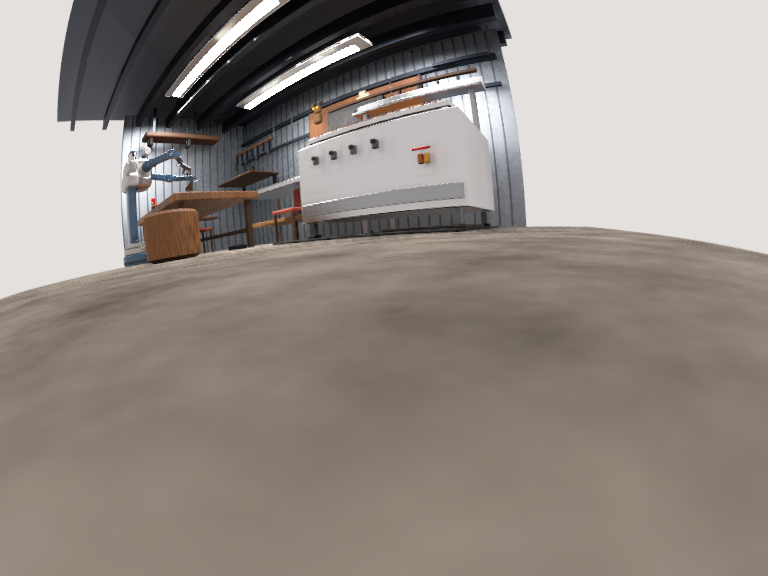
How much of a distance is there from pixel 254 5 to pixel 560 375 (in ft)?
13.261

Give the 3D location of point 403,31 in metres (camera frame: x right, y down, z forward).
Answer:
(0.288, -3.790, 3.277)

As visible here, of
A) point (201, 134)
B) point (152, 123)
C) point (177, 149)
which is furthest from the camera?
point (201, 134)

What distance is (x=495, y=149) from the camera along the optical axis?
3.725 metres

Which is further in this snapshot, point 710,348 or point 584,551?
point 710,348

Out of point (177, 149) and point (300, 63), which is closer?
point (300, 63)

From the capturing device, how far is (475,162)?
7.184 ft

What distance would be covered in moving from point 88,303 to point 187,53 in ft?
15.164

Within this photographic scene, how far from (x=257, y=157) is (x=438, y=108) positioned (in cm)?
507.8

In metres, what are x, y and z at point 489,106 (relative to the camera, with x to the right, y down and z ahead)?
(1.526, -2.625, 3.595)

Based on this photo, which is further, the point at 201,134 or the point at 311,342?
the point at 201,134

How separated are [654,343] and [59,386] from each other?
25.2 centimetres

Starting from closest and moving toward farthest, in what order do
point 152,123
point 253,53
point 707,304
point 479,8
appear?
point 707,304 → point 479,8 → point 253,53 → point 152,123

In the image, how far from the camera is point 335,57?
137.13 inches

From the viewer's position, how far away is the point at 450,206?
6.733 feet

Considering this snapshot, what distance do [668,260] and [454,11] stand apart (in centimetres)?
463.2

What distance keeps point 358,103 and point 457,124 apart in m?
3.314

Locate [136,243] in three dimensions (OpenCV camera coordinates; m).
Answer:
(-3.115, -0.560, 2.837)

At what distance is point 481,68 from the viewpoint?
3.463 metres

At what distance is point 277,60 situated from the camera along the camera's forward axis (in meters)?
3.644

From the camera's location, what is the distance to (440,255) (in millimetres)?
464

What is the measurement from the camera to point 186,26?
7.375ft

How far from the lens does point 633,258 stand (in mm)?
307
